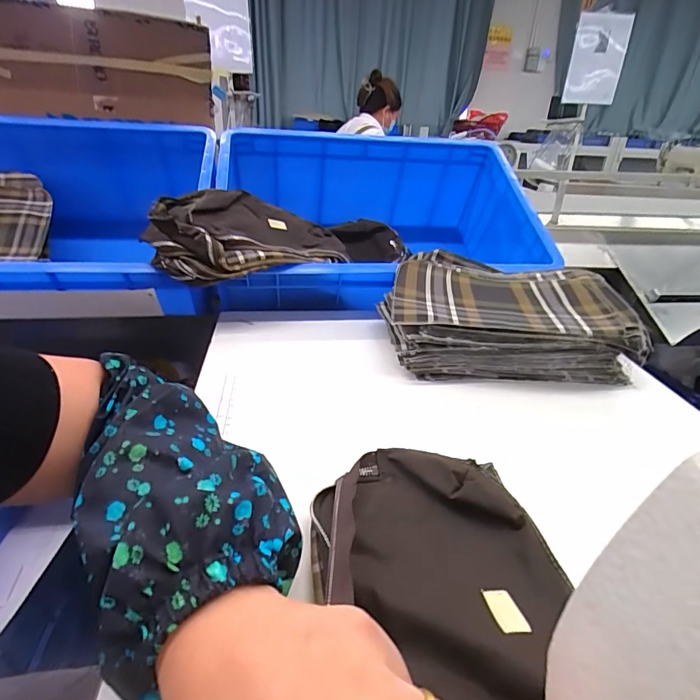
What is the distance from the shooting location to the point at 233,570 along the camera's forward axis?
20.3 cm

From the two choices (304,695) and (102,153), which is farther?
(102,153)

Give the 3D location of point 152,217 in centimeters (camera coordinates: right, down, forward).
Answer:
(-24.9, -16.7, 54.5)

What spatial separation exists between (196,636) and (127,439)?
0.129m

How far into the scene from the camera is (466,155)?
846 millimetres

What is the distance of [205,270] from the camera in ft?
1.756

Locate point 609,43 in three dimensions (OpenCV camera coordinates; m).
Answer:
(1.056, -1.244, 1.762)

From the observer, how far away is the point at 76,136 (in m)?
0.735

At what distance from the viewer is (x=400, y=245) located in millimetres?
775

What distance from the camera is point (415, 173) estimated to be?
0.868 m

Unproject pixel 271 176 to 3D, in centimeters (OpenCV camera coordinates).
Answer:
(-15.0, -33.0, 82.7)

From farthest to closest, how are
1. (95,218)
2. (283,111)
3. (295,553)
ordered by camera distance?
(283,111), (95,218), (295,553)

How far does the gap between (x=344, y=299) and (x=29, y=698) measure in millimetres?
517

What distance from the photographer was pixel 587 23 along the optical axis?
5.711 feet

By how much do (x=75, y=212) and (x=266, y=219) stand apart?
0.395 metres

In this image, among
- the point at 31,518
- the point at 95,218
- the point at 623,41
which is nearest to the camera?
the point at 31,518

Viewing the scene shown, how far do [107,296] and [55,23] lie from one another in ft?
1.662

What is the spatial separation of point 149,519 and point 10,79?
90.6 centimetres

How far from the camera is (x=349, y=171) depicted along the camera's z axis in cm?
83.9

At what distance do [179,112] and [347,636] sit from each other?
3.240 feet

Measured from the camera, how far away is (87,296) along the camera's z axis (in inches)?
22.20

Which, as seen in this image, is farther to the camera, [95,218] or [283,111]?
[283,111]

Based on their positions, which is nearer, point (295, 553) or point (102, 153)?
point (295, 553)
